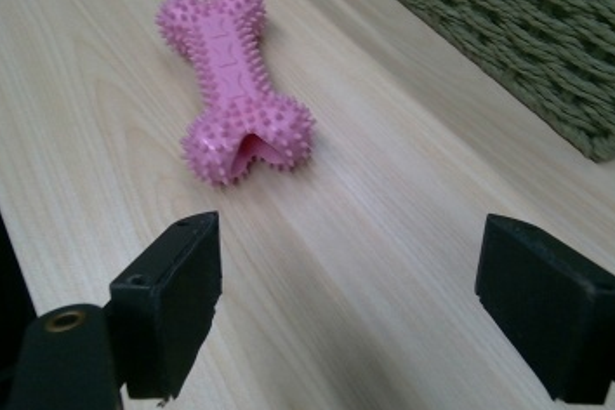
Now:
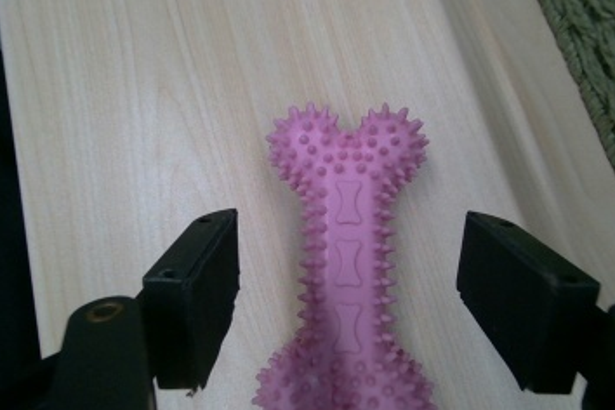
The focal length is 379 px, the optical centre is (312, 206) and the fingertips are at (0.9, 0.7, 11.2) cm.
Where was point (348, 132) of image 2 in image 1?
[211, 6]
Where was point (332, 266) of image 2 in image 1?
[224, 92]
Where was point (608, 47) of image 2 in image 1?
out of view
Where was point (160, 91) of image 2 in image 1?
[76, 43]
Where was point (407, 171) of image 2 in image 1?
[258, 18]
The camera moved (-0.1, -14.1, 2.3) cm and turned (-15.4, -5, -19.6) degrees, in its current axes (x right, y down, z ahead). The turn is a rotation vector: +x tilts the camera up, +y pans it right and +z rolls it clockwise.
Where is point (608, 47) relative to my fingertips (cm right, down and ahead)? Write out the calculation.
In image 1: out of view, so can't triangulate
Estimated depth ≈ 14.5 cm
Right of the camera ≈ 11.5 cm
Down from the camera ≈ -6.1 cm
From the fingertips = (right, down, depth) − fingertips = (11.5, -6.1, 14.5) − (0.9, 0.7, 11.2) = (10.6, -6.8, 3.3) cm
Is that point where the fingertips would close? no
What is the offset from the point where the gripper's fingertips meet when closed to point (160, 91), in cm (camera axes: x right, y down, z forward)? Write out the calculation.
In image 1: (76, 43)
Lens distortion: small
With the camera's turn undone = (76, 43) rotated by (15.4, 5, 19.6) degrees = (173, -165)
Disparity in y = -165 − 91 = -256 px
Pixels from centre = -165 − 206 = -371 px
Depth = (focal length × move down − pixels from centre × move ahead) / disparity = (379 × (-14.1) − (-371) × 2.3) / (-256) = (-5343.9 − (-853.3)) / (-256) = -4490.6 / (-256) = 17.5 cm
Right of the camera = (x − centre x) × depth / focal length = (160 − 312) × 17.5 / 379 = -7.0 cm
Down from the camera = (y − centre y) × depth / focal length = (91 − 206) × 17.5 / 379 = -5.3 cm
From the fingertips = (right, down, depth) − fingertips = (-7.0, -5.3, 17.5) − (0.9, 0.7, 11.2) = (-7.9, -6.0, 6.3) cm
Is that point where the fingertips would close? no
